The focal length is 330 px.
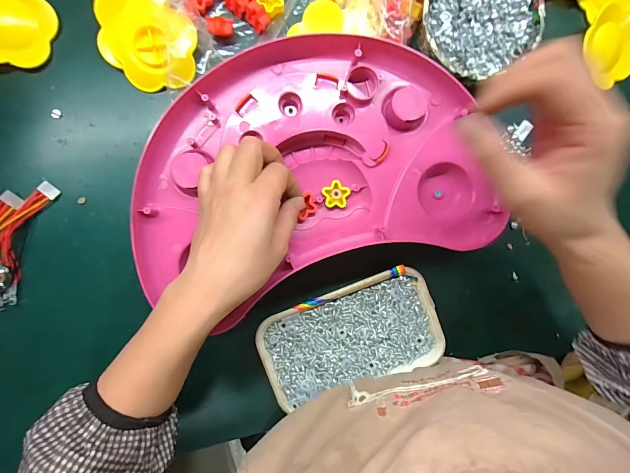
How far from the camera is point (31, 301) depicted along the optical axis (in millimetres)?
334

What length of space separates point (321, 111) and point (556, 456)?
28.9 centimetres

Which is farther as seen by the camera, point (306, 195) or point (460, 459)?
point (306, 195)

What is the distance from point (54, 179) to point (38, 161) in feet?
0.077

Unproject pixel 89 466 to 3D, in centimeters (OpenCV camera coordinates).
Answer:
(-14.1, 14.4, 20.8)

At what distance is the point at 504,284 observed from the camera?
373 mm

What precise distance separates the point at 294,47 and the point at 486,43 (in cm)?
18.6

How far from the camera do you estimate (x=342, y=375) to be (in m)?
0.339

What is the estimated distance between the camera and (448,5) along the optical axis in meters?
0.316

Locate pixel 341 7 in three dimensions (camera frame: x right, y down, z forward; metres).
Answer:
(0.026, -0.224, 0.326)

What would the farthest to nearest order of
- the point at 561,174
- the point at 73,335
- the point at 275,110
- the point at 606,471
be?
the point at 73,335 → the point at 275,110 → the point at 561,174 → the point at 606,471

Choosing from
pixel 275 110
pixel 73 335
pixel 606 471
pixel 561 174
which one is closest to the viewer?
pixel 606 471

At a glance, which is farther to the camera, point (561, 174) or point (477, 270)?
point (477, 270)

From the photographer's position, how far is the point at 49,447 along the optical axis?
21.1cm

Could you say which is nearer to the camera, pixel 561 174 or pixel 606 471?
pixel 606 471

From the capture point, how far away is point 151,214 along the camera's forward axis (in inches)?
11.82

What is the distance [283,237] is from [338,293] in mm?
90

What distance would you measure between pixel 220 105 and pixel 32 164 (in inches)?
7.74

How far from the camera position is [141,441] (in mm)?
233

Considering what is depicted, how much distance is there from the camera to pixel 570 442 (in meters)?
0.166

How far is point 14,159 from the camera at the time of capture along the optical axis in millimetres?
329

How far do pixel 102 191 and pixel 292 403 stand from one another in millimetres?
284

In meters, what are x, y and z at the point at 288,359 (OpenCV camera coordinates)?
(-0.027, 0.124, 0.336)
